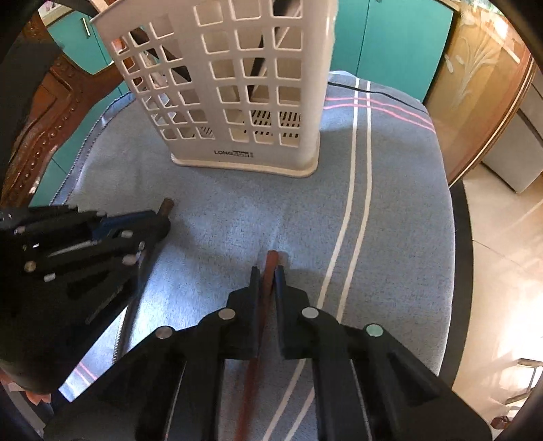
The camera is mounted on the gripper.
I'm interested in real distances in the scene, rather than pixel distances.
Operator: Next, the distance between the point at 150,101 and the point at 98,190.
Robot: About 0.113 m
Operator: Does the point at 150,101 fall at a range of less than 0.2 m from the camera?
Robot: Yes
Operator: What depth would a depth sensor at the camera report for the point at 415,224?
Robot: About 0.125 m
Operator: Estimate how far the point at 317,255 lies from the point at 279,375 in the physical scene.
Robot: About 0.078 m
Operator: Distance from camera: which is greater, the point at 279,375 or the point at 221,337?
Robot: The point at 279,375
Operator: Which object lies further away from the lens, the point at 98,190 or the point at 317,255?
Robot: The point at 98,190
